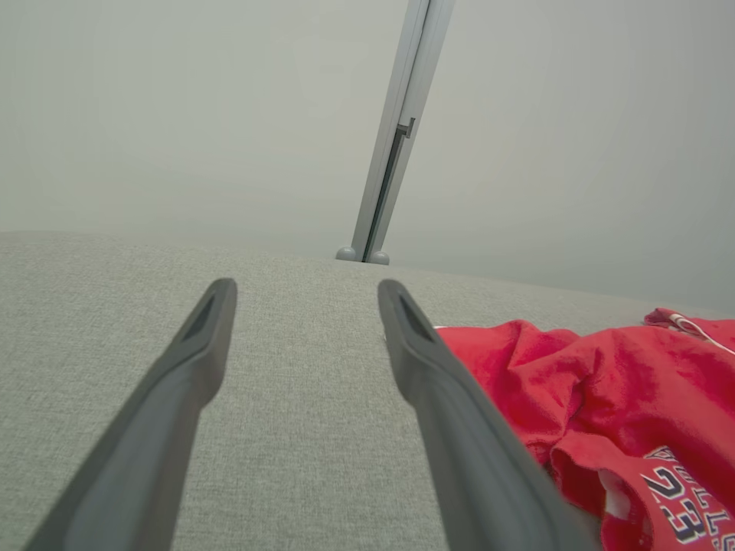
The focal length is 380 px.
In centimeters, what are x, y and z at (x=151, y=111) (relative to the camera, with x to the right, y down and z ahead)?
(-37.6, -28.7, 60.4)

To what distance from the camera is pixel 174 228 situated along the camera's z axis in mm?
721

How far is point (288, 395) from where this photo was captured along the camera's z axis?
247mm

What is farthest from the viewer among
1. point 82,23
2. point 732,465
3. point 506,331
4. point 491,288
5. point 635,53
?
point 635,53

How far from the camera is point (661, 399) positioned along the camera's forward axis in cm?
24.7

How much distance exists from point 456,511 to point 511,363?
232 millimetres

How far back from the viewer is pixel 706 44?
66.7 cm

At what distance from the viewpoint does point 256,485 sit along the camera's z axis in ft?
0.629

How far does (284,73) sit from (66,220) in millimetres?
528

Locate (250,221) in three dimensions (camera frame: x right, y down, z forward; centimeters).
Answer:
(-23.5, -10.8, 73.3)

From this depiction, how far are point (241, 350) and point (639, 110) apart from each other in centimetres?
80.6

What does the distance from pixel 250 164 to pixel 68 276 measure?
1.398 ft

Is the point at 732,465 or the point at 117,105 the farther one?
the point at 117,105

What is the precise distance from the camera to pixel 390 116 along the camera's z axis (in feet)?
2.190

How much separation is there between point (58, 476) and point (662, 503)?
30.4cm

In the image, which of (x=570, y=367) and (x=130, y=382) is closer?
(x=130, y=382)

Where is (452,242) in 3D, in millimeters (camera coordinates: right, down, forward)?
(174, -68, 821)

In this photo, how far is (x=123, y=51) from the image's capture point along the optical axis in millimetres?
551

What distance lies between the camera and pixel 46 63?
0.540 meters

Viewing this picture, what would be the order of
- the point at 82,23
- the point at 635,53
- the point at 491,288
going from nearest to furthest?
1. the point at 491,288
2. the point at 82,23
3. the point at 635,53

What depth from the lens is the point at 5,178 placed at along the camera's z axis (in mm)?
626

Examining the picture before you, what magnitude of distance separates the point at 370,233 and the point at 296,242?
15.5 centimetres

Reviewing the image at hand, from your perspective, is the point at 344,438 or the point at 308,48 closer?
the point at 344,438
